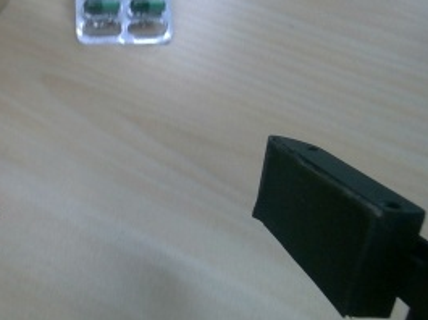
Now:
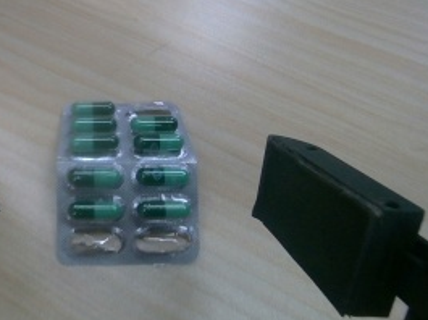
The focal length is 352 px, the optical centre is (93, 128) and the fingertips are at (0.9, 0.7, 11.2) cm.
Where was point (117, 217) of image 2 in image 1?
[116, 9]
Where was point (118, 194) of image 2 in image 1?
out of view
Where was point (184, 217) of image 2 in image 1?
[162, 12]
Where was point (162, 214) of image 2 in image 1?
[146, 7]
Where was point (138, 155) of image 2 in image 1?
out of view
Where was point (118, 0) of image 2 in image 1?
out of view
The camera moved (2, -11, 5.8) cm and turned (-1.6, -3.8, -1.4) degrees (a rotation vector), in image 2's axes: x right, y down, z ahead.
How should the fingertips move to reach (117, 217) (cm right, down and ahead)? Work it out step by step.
Match in image 1: (116, 9)
Lens distortion: small
Corrected for the turn = (116, 9) rotated by (1.6, 3.8, 1.4) degrees = (143, -2)
Disparity in y = -2 - 217 = -219 px
Pixels from centre = -2 - 128 = -130 px
Depth = (focal length * move down - pixels from centre * move ahead) / disparity = (352 * (-11) - (-130) * 5.8) / (-219) = (-3872 - (-754)) / (-219) = -3118 / (-219) = 14.2 cm
Right of the camera = (x - centre x) * depth / focal length = (117 - 93) * 14.2 / 352 = 1.0 cm
Down from the camera = (y - centre y) * depth / focal length = (217 - 128) * 14.2 / 352 = 3.6 cm
Offset = (right, down, depth) - fingertips = (1.0, 3.6, 14.2) - (0.9, 0.7, 11.2) = (0.1, 2.9, 3.0) cm
Is that point where the fingertips would close? no
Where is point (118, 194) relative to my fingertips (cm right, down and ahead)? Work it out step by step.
Match in image 1: out of view, so can't triangulate
Depth: about 14.3 cm
Right of the camera = (x - centre x) * depth / focal length = (118 - 93) * 14.3 / 352 = 1.0 cm
Down from the camera = (y - centre y) * depth / focal length = (194 - 128) * 14.3 / 352 = 2.7 cm
Offset = (right, down, depth) - fingertips = (1.0, 2.7, 14.3) - (0.9, 0.7, 11.2) = (0.1, 2.0, 3.1) cm
Is that point where the fingertips would close? no
